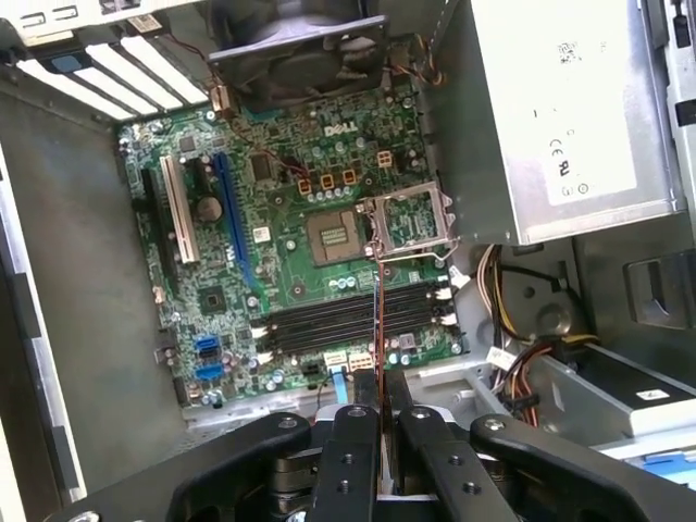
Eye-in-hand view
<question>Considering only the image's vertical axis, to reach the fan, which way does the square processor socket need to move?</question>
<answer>up</answer>
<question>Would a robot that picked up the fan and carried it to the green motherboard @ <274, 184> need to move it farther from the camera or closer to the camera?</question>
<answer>farther</answer>
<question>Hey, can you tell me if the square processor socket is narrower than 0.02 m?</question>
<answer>nope</answer>
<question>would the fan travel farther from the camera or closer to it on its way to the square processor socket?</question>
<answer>farther</answer>
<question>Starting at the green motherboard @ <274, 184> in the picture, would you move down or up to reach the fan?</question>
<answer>up</answer>
